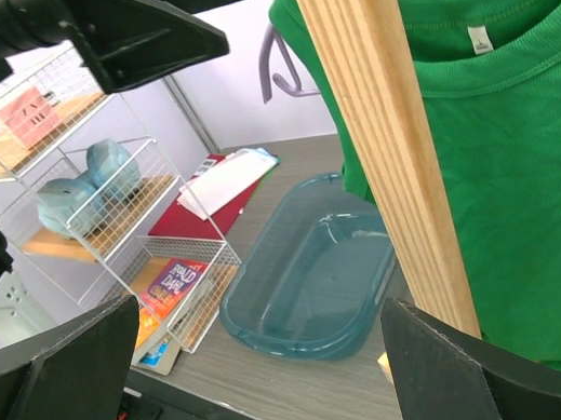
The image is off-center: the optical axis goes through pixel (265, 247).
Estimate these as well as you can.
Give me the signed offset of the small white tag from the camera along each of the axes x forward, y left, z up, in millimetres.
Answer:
(253, -132, 122)
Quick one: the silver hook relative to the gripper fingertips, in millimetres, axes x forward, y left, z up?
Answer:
(233, -3, 174)
